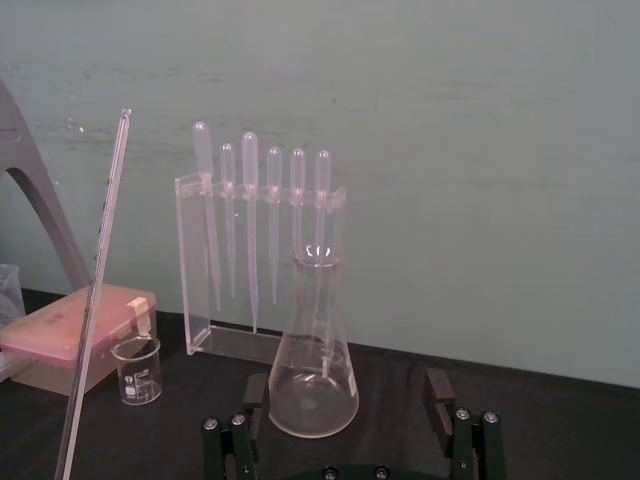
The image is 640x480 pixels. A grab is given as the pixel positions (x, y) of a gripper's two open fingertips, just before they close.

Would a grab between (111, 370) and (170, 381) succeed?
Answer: Yes

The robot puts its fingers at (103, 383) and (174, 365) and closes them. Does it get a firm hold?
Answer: Yes

